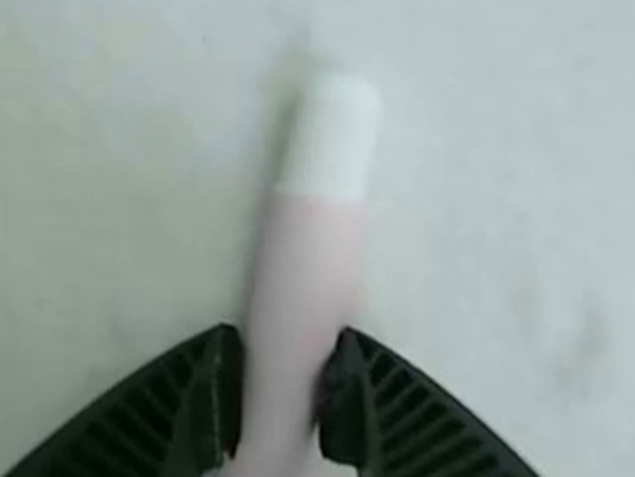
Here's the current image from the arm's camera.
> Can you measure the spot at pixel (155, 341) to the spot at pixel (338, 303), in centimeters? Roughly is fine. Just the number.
4
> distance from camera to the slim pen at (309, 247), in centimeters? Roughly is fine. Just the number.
16
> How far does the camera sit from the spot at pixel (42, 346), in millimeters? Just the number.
171
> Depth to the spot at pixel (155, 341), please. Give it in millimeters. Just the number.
170
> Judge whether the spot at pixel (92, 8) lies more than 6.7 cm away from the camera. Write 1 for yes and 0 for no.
1
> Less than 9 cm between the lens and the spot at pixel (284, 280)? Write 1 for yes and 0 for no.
0
